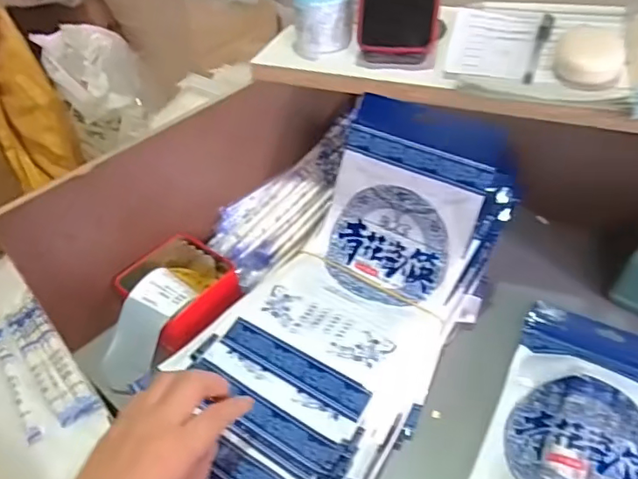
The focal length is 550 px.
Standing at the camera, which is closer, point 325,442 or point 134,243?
point 325,442

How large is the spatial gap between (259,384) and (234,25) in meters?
0.975

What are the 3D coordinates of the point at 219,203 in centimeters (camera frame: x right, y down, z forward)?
(-11.3, -4.0, 62.0)

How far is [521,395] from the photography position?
479 mm

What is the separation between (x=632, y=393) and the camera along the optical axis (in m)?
0.462

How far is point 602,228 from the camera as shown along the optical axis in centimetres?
65.2

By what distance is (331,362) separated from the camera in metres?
0.463

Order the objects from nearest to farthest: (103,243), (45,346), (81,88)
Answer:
(103,243) → (45,346) → (81,88)

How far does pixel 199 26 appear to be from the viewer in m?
1.199

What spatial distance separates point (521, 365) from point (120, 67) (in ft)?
4.159

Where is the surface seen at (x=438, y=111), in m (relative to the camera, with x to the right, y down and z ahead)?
(0.114, -0.123, 0.527)

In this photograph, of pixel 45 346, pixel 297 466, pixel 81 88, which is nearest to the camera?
pixel 297 466

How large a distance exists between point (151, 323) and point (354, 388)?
0.203m

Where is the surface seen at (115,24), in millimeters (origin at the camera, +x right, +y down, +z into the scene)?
(-562, -596, 1524)

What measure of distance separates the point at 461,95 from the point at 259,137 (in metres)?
0.231

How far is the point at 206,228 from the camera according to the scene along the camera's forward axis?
62.3cm

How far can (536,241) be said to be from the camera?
66.4 cm

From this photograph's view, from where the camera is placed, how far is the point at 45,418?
0.717m

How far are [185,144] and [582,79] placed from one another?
38.0cm

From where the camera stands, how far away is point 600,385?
469mm

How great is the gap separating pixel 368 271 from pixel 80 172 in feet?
0.938

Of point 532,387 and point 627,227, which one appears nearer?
point 532,387

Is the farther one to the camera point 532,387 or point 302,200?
point 302,200
